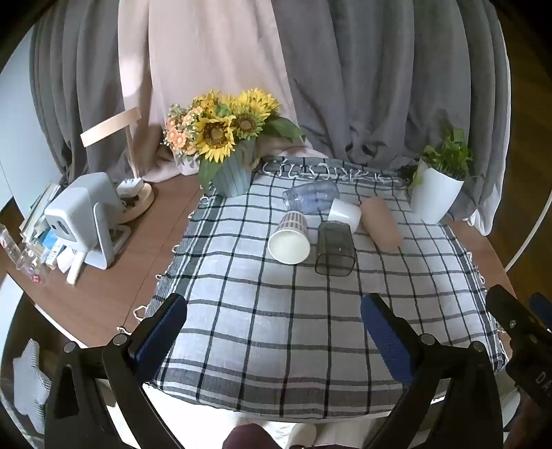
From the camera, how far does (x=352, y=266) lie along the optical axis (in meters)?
0.38

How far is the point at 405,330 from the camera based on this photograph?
69 mm

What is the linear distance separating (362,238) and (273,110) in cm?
37.1

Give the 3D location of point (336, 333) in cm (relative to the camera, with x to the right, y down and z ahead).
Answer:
(9.9, 15.5, 29.7)

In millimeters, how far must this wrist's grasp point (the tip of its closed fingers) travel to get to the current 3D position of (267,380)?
207

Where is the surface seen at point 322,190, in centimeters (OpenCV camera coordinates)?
(11.3, -10.1, 47.2)

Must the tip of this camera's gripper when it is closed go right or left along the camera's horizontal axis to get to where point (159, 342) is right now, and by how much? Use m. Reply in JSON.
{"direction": "left", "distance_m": 0.048}

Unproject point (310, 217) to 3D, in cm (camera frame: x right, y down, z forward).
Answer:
(8.9, -4.1, 50.2)

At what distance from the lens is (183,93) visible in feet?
1.49

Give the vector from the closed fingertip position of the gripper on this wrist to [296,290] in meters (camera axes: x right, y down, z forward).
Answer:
(0.040, 0.063, 0.227)

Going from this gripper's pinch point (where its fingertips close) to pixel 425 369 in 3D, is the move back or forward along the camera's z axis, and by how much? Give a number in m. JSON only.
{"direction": "back", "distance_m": 0.083}

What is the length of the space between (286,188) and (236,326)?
403mm

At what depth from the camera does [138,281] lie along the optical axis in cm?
37.0

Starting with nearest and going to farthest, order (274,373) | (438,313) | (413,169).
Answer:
(274,373) → (438,313) → (413,169)

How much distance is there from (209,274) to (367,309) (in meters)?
0.33

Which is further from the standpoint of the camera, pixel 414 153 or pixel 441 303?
pixel 414 153

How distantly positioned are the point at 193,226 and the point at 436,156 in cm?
61.4

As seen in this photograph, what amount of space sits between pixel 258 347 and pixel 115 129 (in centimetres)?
55.8

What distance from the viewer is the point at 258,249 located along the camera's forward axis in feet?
1.40

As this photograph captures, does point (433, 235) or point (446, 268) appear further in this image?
point (433, 235)

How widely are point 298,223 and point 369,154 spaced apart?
398 millimetres

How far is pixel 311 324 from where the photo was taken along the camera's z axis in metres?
0.31

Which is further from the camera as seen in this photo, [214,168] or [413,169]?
[413,169]

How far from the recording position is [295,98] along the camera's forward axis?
55.0 centimetres

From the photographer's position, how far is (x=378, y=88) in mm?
429

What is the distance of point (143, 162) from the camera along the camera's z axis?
635mm

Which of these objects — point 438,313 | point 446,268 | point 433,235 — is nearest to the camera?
point 438,313
